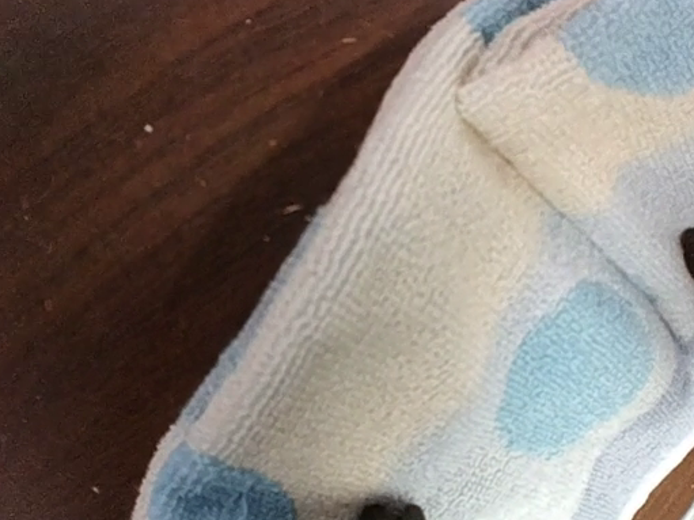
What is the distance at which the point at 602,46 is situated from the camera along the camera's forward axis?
0.197 ft

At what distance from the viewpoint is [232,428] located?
2.61 inches

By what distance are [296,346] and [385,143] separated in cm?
3.5

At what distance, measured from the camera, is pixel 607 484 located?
0.108 m

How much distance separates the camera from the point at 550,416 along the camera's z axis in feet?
0.307

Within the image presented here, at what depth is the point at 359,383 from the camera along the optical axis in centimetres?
7.5

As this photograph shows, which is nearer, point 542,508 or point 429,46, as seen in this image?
point 429,46

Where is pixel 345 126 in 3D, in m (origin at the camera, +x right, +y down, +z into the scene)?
(-0.001, -0.026, 0.087)

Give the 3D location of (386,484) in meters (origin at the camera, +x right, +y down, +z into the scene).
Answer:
(0.007, 0.044, 0.081)

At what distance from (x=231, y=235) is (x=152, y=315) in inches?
0.80

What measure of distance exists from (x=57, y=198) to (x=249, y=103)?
0.039 metres

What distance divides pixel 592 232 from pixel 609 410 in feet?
0.156

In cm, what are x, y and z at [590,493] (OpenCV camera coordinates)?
(6.9, 6.7, 10.6)

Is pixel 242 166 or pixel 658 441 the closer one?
pixel 242 166

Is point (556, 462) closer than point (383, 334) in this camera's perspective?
No

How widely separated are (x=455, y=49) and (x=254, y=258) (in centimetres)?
5.3

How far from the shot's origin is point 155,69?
7.3cm

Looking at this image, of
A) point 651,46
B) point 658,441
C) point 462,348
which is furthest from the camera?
point 658,441

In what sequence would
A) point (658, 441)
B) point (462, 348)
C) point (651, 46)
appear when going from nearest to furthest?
1. point (651, 46)
2. point (462, 348)
3. point (658, 441)

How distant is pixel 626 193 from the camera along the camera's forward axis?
0.270 feet

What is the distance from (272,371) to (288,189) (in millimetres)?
34

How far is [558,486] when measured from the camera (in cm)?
10.0

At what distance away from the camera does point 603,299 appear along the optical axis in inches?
3.66
